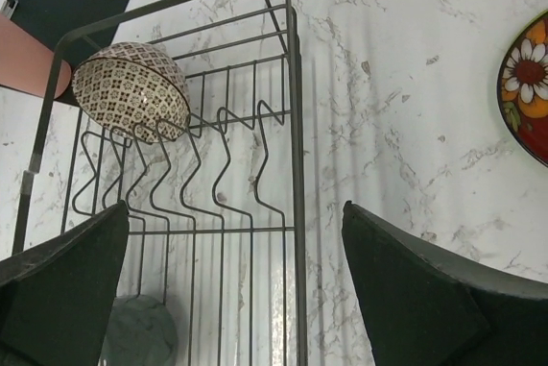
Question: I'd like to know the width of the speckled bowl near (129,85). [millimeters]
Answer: 106 millimeters

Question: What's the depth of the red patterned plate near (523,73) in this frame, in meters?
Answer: 0.281 meters

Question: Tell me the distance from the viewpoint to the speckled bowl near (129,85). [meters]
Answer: 0.339 meters

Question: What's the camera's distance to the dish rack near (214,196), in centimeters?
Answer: 38.6 centimeters

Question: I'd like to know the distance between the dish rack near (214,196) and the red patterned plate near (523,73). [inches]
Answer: 11.1 inches

